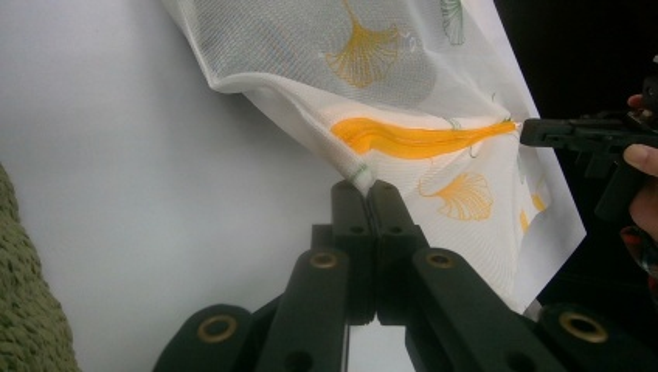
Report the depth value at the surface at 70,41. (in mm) 157
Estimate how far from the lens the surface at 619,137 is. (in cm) 30.8
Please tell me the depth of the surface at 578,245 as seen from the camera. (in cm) 44.7
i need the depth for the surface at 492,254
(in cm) 24.8
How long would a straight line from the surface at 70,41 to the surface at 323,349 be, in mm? 187
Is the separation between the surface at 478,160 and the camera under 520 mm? Yes
